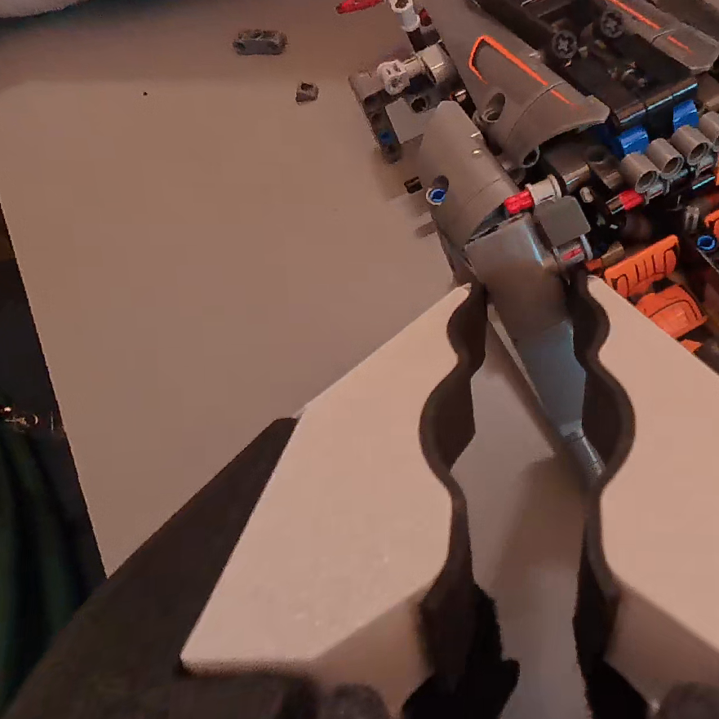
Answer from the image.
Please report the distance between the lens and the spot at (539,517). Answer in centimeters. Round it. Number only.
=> 18
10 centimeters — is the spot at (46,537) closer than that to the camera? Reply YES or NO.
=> NO.
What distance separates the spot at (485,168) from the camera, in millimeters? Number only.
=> 163
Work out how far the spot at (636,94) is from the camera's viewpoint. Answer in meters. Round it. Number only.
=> 0.16
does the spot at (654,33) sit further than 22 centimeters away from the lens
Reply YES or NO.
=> NO.
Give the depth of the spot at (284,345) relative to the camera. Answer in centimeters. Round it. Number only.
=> 24
